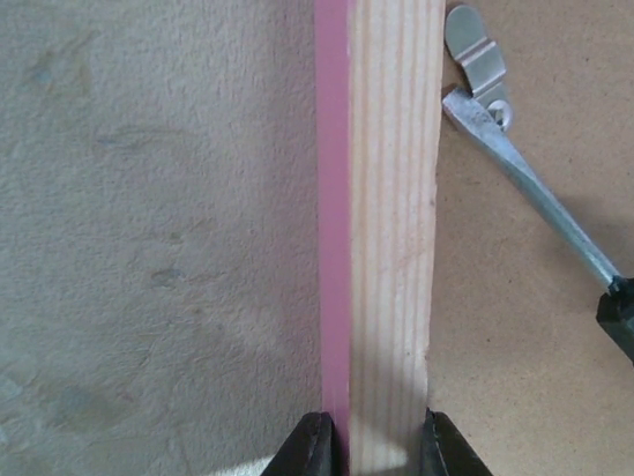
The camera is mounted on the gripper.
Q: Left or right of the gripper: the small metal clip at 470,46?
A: Right, I think.
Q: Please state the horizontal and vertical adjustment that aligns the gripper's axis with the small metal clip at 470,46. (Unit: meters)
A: It's 0.018 m right and 0.075 m up in the gripper's frame.
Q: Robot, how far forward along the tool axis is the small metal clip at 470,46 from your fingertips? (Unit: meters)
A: 0.025 m from the fingertips.
